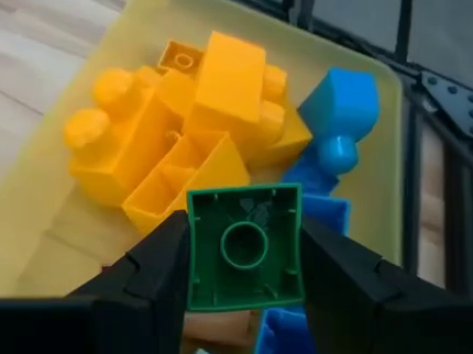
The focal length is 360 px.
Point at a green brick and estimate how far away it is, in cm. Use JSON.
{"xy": [244, 246], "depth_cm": 9.9}
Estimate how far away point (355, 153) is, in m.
0.236
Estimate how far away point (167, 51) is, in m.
0.264
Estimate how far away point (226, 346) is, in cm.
19.2
